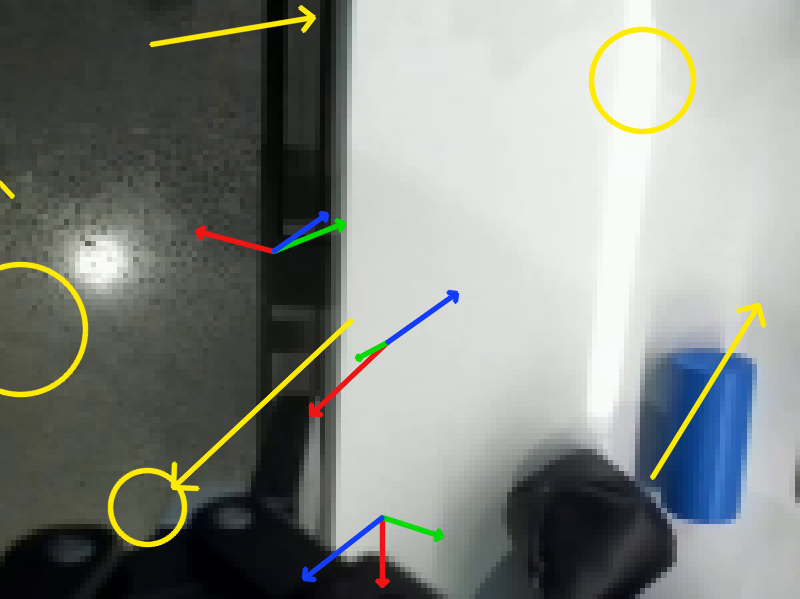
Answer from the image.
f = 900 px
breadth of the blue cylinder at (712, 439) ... 3 centimetres
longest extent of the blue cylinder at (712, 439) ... 7 centimetres
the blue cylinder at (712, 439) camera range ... 35 centimetres
